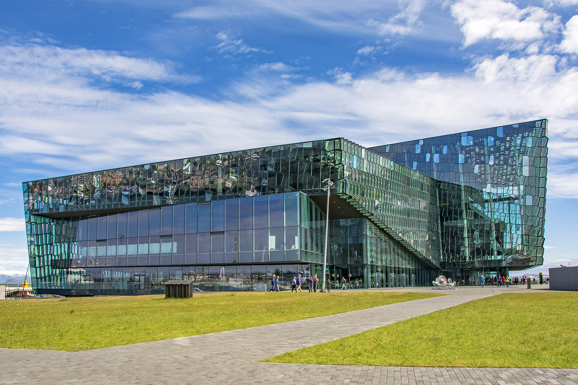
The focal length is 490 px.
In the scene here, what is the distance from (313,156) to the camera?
4691cm

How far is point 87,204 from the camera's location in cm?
5925

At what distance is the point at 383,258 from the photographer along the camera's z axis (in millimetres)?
56312

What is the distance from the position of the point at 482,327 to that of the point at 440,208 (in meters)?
64.7

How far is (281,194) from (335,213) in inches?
332

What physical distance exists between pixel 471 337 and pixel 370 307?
387 inches

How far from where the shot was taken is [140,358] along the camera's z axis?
8516 mm

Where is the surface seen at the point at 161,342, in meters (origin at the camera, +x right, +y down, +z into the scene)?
(-2.69, 3.17, 10.34)

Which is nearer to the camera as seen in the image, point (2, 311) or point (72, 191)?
point (2, 311)

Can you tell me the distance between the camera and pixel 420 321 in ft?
45.4

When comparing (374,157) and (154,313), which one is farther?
(374,157)

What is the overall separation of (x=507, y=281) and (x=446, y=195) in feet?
68.1

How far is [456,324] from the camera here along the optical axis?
1291 centimetres

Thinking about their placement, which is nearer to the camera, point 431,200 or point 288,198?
point 288,198

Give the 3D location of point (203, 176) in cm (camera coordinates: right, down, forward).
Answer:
(-916, -175, 5234)

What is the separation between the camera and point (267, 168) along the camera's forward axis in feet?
160

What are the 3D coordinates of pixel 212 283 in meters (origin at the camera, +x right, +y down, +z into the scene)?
(-7.64, 9.17, 49.28)

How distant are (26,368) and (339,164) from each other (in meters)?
39.7

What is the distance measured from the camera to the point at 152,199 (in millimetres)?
54781

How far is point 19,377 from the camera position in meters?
7.08

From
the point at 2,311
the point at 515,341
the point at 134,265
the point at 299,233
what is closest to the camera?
the point at 515,341

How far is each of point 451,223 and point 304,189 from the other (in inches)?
1410

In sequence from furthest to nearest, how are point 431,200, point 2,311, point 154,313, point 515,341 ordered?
point 431,200, point 2,311, point 154,313, point 515,341
